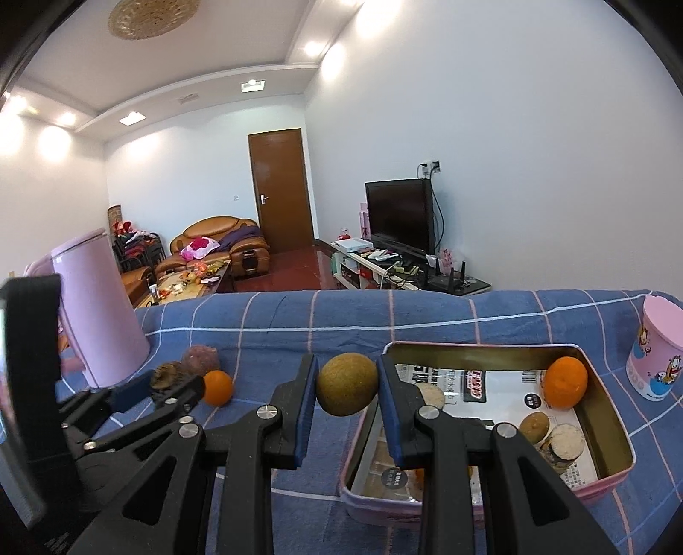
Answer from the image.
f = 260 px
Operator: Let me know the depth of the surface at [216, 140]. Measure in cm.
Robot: 336.3 cm
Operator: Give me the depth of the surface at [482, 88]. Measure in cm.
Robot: 86.5 cm
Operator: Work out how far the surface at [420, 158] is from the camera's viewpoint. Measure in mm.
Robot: 1523 mm
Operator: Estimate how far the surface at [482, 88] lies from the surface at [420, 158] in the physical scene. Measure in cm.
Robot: 69.4 cm
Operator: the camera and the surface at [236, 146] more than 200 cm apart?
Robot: yes
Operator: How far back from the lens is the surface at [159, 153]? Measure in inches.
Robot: 119.6 in
